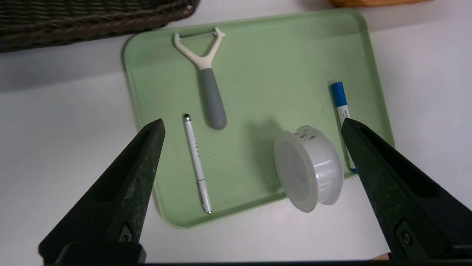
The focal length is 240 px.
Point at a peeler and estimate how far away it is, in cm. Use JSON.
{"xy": [215, 109], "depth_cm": 32.6}
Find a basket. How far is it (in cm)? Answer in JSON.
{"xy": [41, 23], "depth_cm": 21.1}
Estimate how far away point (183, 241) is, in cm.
32.7
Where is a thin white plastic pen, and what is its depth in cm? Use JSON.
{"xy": [189, 128], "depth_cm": 33.0}
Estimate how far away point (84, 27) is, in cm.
22.1
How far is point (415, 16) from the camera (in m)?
0.421
